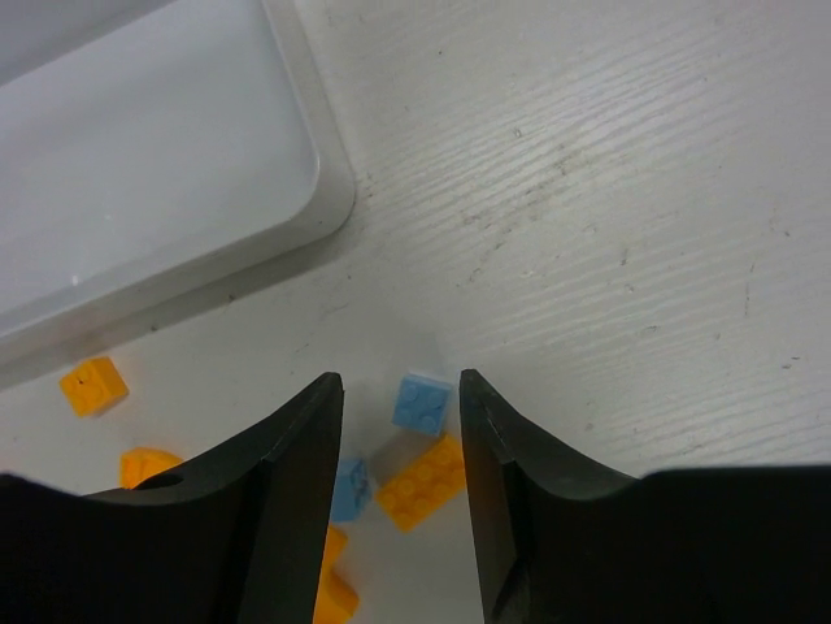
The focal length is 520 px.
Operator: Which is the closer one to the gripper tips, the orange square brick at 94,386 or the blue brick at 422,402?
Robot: blue brick
